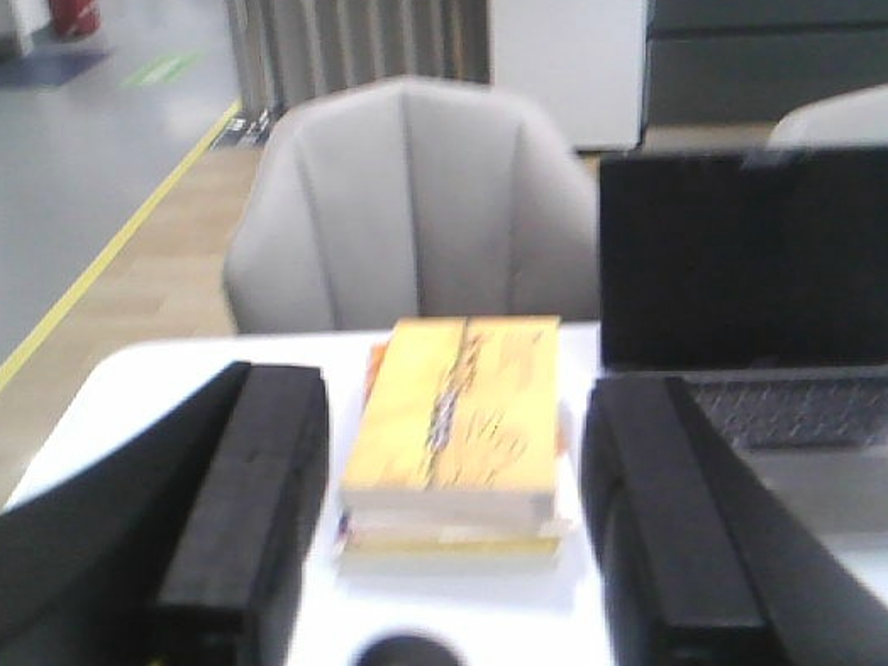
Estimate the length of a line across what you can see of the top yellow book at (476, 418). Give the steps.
Physical size ≈ 14.6 cm
Opposite edges: (363, 416), (556, 421)
Size in the image = √((556 − 363)² + (421 − 416)²) = 193 px
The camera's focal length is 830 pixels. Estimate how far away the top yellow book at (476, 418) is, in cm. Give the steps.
Distance from the camera = focal length × physical size / size in the image = 830 × 14.6 / 193 = 62.8 cm
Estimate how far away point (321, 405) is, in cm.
11.0
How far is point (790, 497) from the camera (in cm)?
61.4
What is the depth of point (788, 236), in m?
0.722
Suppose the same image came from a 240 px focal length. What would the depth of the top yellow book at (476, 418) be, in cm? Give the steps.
Distance from the camera = focal length × physical size / size in the image = 240 × 14.6 / 193 = 18.2 cm
